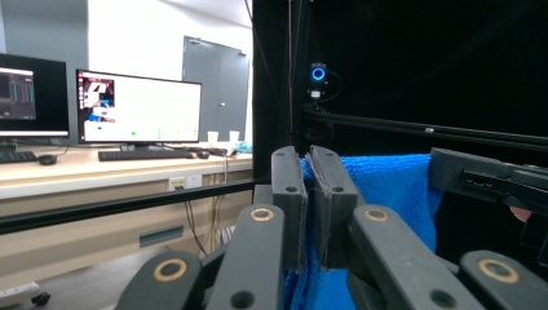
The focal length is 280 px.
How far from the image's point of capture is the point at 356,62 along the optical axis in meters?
1.20

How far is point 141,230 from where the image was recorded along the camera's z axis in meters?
1.30

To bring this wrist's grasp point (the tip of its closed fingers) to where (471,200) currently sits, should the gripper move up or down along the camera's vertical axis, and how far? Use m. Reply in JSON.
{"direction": "down", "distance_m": 0.142}

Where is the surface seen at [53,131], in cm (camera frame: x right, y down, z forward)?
(-104.7, -11.5, 131.8)

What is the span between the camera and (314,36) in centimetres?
131.1

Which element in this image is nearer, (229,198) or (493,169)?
(493,169)

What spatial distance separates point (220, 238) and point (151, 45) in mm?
2861

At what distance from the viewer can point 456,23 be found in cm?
90.4

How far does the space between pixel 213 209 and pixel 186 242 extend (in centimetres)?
21.5

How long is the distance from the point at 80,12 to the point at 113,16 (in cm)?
195.8

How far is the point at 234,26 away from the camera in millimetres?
4355

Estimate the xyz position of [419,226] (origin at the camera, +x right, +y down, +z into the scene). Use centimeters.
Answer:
(9.6, 4.8, 18.5)

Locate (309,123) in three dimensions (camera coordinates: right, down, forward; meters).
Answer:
(0.170, -0.155, 1.362)

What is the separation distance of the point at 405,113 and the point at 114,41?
3290 mm

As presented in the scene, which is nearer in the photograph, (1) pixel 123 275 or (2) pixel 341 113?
(2) pixel 341 113

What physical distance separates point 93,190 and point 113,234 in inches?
9.46

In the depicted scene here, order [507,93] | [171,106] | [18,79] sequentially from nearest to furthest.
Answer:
[507,93] → [18,79] → [171,106]

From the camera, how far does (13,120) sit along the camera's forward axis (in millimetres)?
1224

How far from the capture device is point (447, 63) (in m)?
0.94

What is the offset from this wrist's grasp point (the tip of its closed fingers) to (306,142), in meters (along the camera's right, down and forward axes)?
(0.151, -0.069, 1.277)

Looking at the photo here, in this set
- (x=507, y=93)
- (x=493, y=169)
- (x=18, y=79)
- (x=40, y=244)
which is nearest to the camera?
(x=493, y=169)

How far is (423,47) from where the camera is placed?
0.99m

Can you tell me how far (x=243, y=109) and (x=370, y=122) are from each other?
13.585 ft

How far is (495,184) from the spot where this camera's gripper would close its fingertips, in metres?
0.13

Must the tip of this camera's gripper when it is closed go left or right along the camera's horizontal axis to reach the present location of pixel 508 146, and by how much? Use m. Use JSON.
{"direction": "right", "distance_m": 0.666}

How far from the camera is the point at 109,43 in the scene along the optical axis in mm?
3101

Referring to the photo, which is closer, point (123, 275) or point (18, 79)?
point (18, 79)
